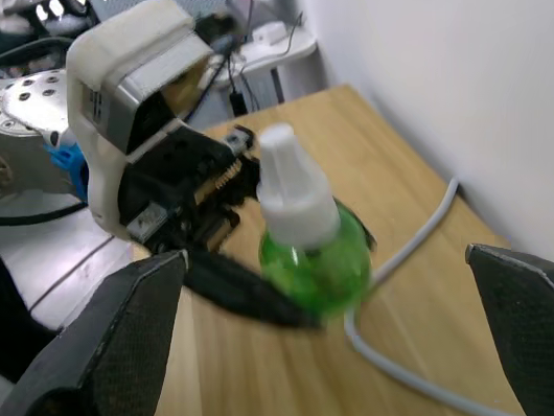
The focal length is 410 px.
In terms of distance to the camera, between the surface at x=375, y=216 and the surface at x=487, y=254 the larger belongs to the surface at x=375, y=216.
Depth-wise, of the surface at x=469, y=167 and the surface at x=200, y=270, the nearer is the surface at x=200, y=270.
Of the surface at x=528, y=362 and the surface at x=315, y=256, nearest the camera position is the surface at x=528, y=362.
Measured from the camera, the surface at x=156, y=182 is nineteen centimetres away.
